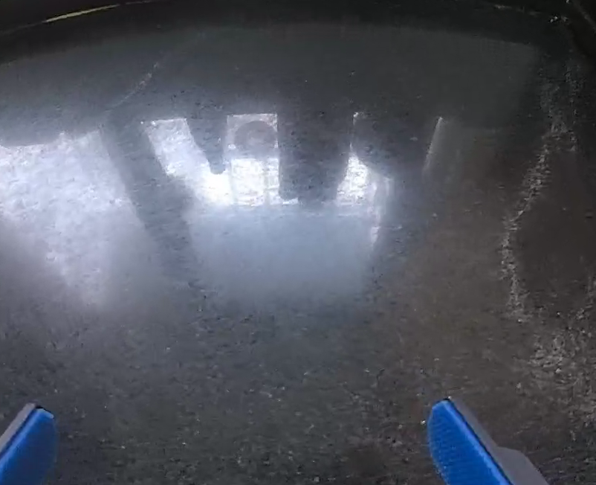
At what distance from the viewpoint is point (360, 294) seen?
0.704 ft

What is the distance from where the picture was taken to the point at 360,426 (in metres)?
0.183

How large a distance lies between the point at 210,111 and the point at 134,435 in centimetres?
19.5

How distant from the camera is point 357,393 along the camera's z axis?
19.1cm

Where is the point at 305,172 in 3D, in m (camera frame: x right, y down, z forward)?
(0.005, -0.039, 0.251)

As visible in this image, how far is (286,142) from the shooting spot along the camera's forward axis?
0.861 feet

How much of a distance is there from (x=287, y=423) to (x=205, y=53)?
0.256 m

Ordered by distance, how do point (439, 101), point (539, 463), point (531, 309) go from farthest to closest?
1. point (439, 101)
2. point (531, 309)
3. point (539, 463)

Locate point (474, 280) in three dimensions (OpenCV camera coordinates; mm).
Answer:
(90, 17, 219)

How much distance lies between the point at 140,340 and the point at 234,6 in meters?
0.282

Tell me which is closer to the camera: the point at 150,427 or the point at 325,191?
the point at 150,427

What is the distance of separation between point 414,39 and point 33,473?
0.351 meters

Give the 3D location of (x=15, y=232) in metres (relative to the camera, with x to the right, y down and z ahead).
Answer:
(-0.165, -0.009, 0.232)

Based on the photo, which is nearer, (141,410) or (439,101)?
(141,410)

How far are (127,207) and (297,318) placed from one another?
113 mm

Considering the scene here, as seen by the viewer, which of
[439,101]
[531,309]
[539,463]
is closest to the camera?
[539,463]

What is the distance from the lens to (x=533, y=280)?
0.219 metres

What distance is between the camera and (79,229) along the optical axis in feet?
0.763

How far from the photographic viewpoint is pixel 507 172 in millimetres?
255

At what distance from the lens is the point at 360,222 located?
0.770 ft

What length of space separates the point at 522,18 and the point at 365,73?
0.646ft

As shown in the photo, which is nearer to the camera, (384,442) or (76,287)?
(384,442)

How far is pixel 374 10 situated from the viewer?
0.340 meters
